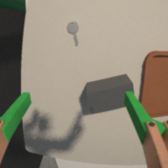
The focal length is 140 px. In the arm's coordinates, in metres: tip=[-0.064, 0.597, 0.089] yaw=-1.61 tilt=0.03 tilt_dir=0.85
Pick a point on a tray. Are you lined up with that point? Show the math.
Tray: pixel (165, 82)
Where the gripper would land: (83, 59)
Error right in the image: about 0.195 m
Error up in the image: about -0.051 m
Image right, in the arm's axes = (cos(yaw), sin(yaw)) = (cos(-1.61), sin(-1.61)) = (-0.039, -0.999)
Image up, in the arm's axes = (-sin(yaw), cos(yaw)) = (0.999, -0.039)
Move = error right * image right + error up * image up = 0.195 * (-0.039, -0.999) + (-0.051) * (0.999, -0.039) = (-0.059, -0.193) m
New position = tip + move = (-0.064, 0.597) + (-0.059, -0.193) = (-0.123, 0.404) m
Distance to move = sqrt((-0.059)^2 + (-0.193)^2) = 0.202 m
Lined up (within 0.02 m)? 0.202 >= 0.02, so no
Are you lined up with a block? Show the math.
Block: pixel (108, 93)
Where the gripper would land: (83, 59)
Error right in the image: about 0.048 m
Error up in the image: about -0.049 m
Image right, in the arm's axes = (cos(yaw), sin(yaw)) = (cos(-1.61), sin(-1.61)) = (-0.039, -0.999)
Image up, in the arm's axes = (-sin(yaw), cos(yaw)) = (0.999, -0.039)
Move = error right * image right + error up * image up = 0.048 * (-0.039, -0.999) + (-0.049) * (0.999, -0.039) = (-0.051, -0.046) m
New position = tip + move = (-0.064, 0.597) + (-0.051, -0.046) = (-0.115, 0.551) m
Distance to move = sqrt((-0.051)^2 + (-0.046)^2) = 0.069 m
Lined up (within 0.02 m)? 0.069 >= 0.02, so no
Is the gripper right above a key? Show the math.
Key: pixel (73, 30)
Where the gripper would land: (83, 59)
Error right in the image: about -0.017 m
Error up in the image: about 0.060 m
Image right, in the arm's axes = (cos(yaw), sin(yaw)) = (cos(-1.61), sin(-1.61)) = (-0.039, -0.999)
Image up, in the arm's axes = (-sin(yaw), cos(yaw)) = (0.999, -0.039)
Move = error right * image right + error up * image up = -0.017 * (-0.039, -0.999) + 0.060 * (0.999, -0.039) = (0.061, 0.015) m
New position = tip + move = (-0.064, 0.597) + (0.061, 0.015) = (-0.003, 0.612) m
Distance to move = sqrt(0.061^2 + 0.015^2) = 0.063 m
Lined up (within 0.02 m)? 0.063 >= 0.02, so no
